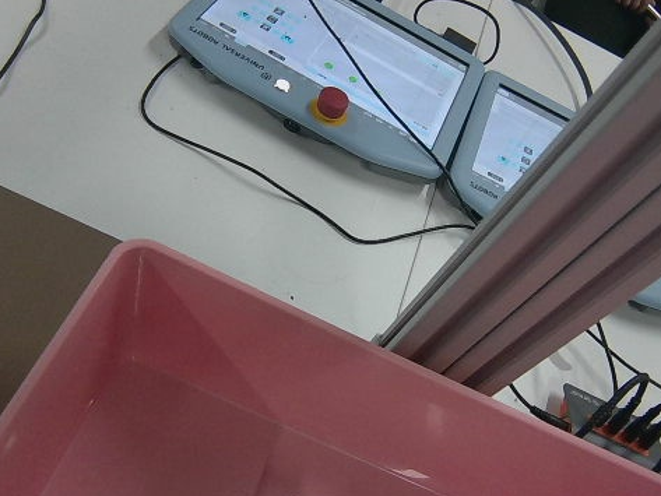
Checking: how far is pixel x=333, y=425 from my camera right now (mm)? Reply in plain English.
Somewhere near 344 mm.
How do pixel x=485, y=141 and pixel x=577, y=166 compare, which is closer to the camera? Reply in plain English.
It looks like pixel x=577, y=166 is nearer.
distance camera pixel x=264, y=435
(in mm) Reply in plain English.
Roughly 352 mm.
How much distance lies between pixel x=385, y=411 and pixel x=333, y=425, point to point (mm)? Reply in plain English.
That's roughly 38 mm.
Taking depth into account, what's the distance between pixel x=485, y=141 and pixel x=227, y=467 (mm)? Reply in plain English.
~471 mm
